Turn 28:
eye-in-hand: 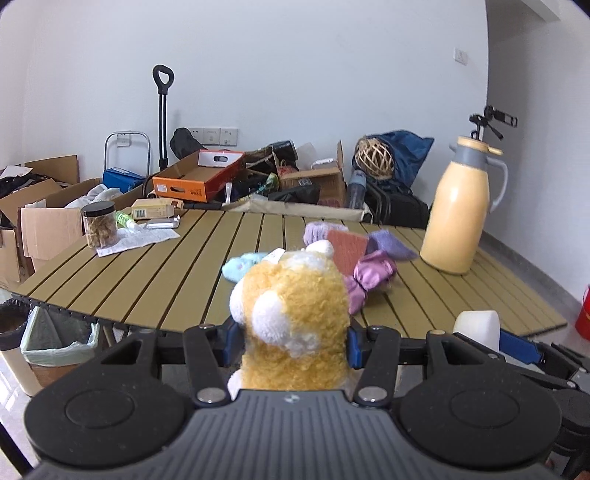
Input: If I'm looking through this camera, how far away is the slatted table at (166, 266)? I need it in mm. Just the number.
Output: 490
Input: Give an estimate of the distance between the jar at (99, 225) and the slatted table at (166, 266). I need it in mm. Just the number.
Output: 207
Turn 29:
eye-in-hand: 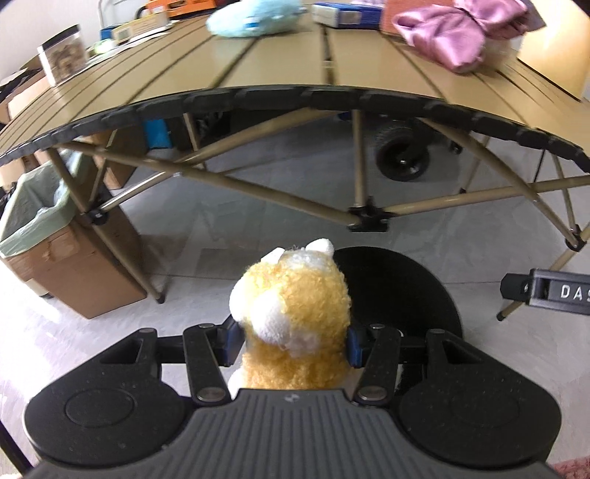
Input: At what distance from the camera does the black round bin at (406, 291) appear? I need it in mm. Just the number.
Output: 339
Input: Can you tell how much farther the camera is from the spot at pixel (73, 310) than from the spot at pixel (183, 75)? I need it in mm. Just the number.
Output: 422
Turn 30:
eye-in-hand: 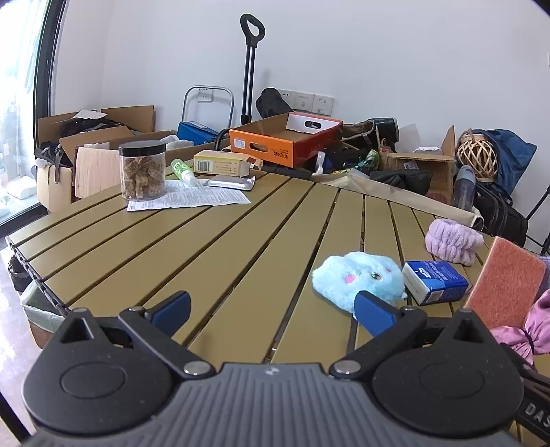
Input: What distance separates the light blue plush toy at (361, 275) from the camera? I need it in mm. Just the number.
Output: 214
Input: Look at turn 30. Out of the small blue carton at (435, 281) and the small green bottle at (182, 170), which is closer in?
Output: small blue carton
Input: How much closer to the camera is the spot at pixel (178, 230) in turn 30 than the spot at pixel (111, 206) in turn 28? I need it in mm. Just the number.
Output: 193
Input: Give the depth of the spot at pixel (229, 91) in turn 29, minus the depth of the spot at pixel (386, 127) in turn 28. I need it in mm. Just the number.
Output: -1141
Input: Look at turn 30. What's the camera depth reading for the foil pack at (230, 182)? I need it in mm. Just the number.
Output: 494
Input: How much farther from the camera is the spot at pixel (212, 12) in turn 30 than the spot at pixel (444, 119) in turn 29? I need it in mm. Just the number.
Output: 835
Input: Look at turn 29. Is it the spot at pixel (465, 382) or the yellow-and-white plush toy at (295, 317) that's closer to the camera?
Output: spot at pixel (465, 382)
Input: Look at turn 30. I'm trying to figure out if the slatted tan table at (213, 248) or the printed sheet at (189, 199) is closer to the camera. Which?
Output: slatted tan table
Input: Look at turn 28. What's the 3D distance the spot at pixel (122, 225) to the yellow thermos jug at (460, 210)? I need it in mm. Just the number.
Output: 830
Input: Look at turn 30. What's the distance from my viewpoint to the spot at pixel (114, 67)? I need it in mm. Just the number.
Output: 1223
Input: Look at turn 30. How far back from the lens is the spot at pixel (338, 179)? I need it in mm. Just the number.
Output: 620
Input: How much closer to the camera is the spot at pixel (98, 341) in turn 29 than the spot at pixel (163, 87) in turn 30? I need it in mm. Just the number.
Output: 672
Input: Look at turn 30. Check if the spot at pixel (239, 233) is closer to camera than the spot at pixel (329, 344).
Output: no
